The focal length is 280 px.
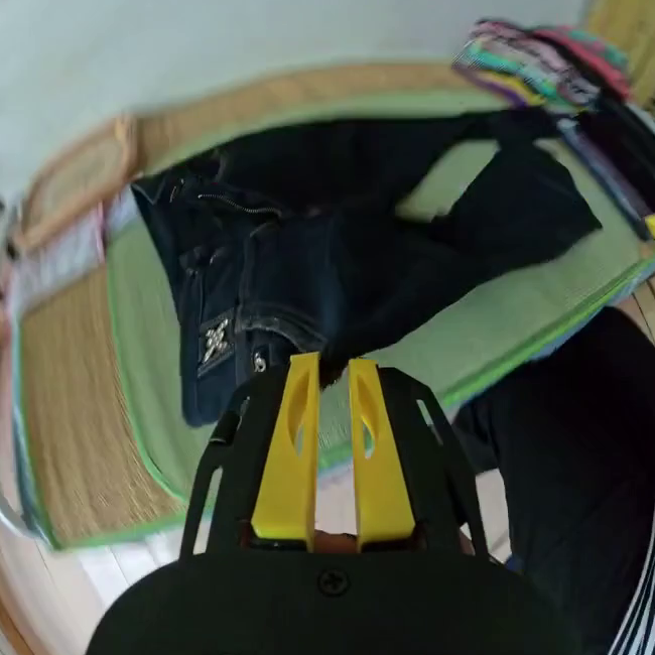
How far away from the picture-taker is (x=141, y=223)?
0.376 m

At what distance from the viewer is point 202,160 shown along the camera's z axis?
1.330 feet

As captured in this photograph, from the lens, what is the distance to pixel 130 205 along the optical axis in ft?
1.276

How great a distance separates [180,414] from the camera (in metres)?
0.270

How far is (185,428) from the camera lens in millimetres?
264

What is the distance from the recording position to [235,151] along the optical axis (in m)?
0.403

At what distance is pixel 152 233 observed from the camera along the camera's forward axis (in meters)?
0.354

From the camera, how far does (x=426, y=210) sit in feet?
1.133

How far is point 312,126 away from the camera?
43.0 centimetres
